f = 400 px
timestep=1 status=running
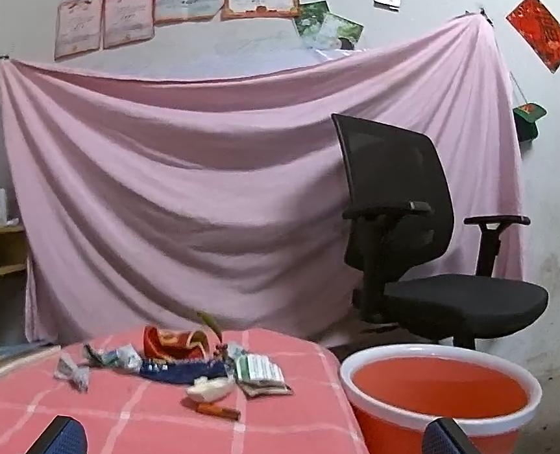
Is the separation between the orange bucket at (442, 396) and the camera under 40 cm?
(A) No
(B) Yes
(A) No
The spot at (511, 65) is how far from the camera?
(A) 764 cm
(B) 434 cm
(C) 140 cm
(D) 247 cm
(C) 140 cm
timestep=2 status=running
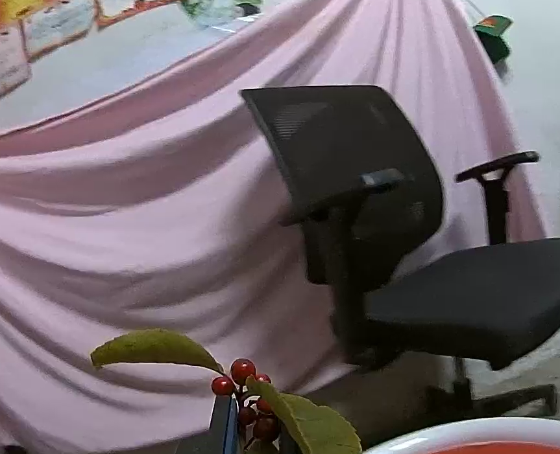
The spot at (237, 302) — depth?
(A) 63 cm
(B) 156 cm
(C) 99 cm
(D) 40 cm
(C) 99 cm
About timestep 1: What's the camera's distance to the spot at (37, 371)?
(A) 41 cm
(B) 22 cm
(A) 41 cm
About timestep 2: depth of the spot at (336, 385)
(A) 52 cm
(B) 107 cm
(B) 107 cm
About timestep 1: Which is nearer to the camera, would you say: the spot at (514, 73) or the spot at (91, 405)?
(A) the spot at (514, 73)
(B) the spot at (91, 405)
(B) the spot at (91, 405)
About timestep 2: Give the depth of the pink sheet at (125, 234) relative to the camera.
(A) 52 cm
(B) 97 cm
(B) 97 cm
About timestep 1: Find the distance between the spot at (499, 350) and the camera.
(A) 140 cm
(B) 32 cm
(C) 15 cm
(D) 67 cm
(A) 140 cm
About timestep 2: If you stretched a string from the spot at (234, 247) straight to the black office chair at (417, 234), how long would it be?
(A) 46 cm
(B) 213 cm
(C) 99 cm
(A) 46 cm
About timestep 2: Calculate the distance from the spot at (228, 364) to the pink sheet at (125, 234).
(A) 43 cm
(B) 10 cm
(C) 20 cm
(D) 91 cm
(A) 43 cm
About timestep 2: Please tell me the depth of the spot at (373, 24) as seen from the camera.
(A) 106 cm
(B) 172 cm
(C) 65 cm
(A) 106 cm
